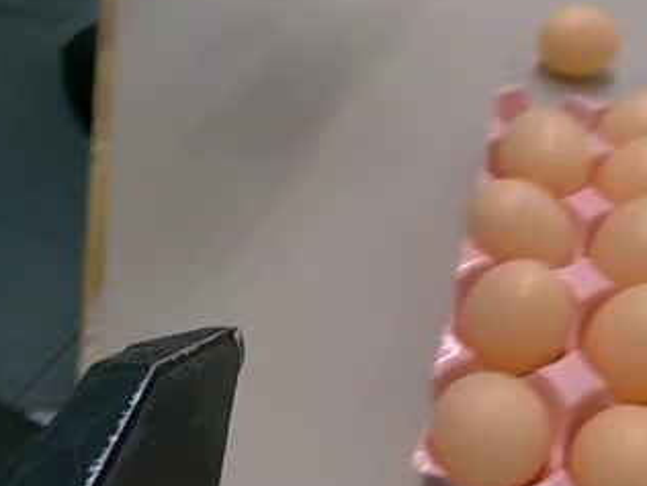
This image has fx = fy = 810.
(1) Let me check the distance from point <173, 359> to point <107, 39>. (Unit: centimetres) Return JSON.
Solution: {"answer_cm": 42.8}
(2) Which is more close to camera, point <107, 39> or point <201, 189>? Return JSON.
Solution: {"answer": "point <201, 189>"}
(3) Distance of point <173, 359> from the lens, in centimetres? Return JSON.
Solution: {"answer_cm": 8.3}
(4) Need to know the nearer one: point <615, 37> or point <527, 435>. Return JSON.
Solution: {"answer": "point <527, 435>"}
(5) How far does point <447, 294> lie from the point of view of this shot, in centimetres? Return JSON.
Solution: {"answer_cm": 34.4}
